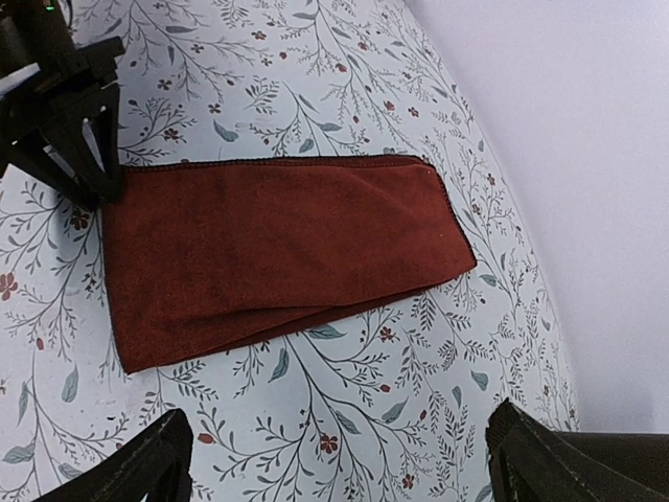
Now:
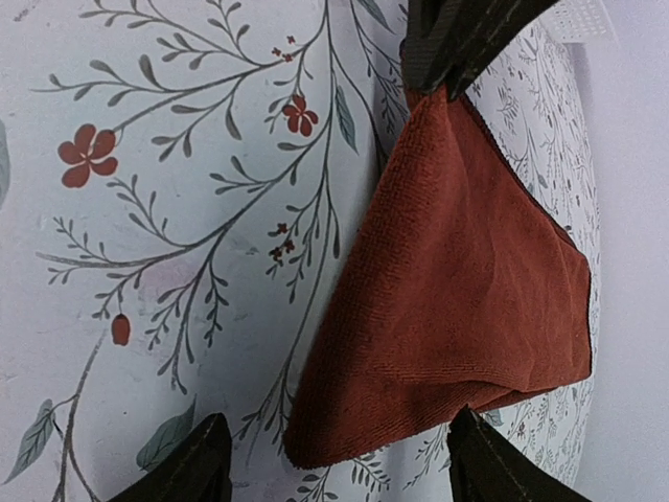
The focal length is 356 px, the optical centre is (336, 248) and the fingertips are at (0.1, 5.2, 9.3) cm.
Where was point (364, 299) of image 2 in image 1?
[115, 292]
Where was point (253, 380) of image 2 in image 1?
[97, 347]
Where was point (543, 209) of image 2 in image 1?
[314, 160]
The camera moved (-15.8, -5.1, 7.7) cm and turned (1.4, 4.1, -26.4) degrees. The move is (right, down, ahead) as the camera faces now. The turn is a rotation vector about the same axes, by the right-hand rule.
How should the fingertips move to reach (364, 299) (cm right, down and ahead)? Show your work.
In image 1: (115, 292)
Lens distortion: too large to triangulate
Depth ≈ 10.6 cm
Right of the camera = (x − centre x) × depth ÷ focal length = (364 − 336) × 10.6 ÷ 356 = 0.8 cm
Down from the camera = (y − centre y) × depth ÷ focal length = (299 − 248) × 10.6 ÷ 356 = 1.5 cm
From the fingertips = (right, down, depth) − fingertips = (0.8, 1.5, 10.6) − (0.1, 5.2, 9.3) = (0.7, -3.7, 1.3) cm
Would the fingertips close on that exact spot? no
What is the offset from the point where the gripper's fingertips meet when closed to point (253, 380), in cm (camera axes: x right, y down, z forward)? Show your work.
In image 1: (97, 347)
Lens distortion: too large to triangulate
Depth ≈ 10.4 cm
Right of the camera ≈ -2.6 cm
Down from the camera ≈ 4.1 cm
From the fingertips = (right, down, depth) − fingertips = (-2.6, 4.1, 10.4) − (0.1, 5.2, 9.3) = (-2.7, -1.1, 1.1) cm
Would the fingertips close on that exact spot? maybe
